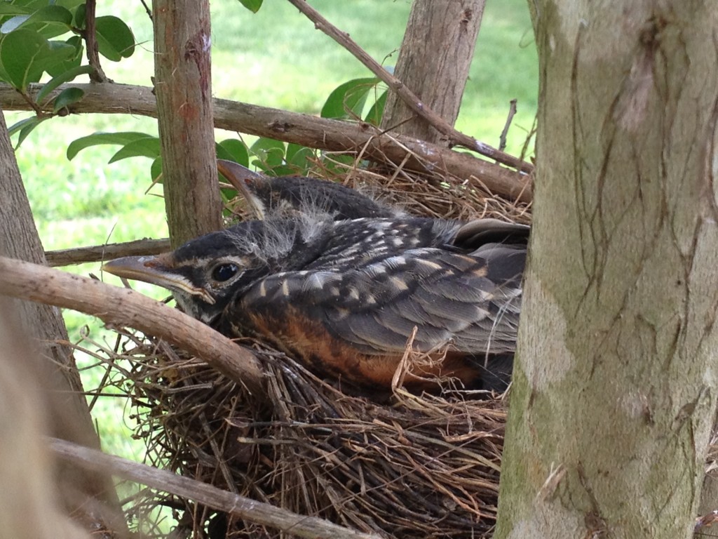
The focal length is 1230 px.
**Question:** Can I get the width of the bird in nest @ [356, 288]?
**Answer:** 5.9 cm

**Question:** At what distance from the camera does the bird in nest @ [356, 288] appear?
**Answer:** 39.9 cm

